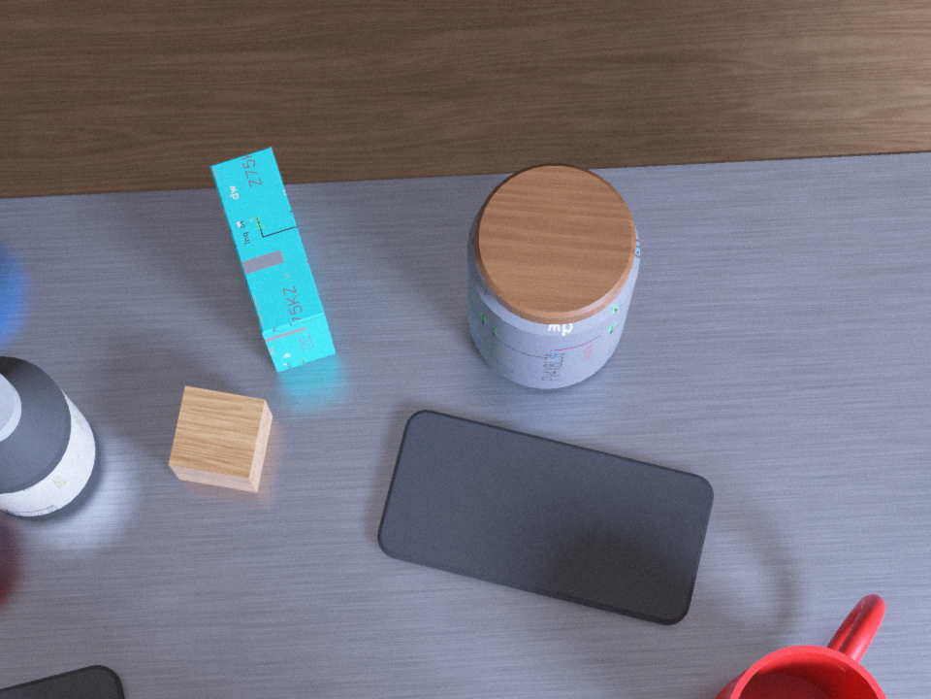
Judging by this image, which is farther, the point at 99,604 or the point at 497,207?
the point at 99,604

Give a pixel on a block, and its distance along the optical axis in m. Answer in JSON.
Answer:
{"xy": [220, 439], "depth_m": 0.955}

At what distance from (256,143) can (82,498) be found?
2.464ft

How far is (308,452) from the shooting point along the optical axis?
99.1 cm

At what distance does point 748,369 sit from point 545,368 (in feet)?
0.356

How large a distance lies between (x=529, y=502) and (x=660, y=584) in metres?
0.071

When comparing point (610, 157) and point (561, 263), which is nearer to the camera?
point (561, 263)

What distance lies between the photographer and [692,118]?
1700mm

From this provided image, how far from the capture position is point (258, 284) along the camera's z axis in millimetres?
933

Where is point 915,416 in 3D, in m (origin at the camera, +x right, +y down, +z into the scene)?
(0.211, 0.032, 0.993)

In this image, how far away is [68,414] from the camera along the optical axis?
0.915 meters

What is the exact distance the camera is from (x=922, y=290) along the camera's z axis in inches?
39.69

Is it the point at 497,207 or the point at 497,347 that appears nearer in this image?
the point at 497,207

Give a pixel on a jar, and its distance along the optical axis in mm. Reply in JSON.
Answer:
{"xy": [551, 275], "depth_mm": 880}

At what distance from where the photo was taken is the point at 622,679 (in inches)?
38.00

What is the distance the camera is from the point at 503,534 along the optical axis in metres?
0.973

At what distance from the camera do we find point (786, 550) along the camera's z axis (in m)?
0.979

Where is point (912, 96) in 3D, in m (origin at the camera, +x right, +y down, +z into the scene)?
(0.359, -0.203, 1.703)
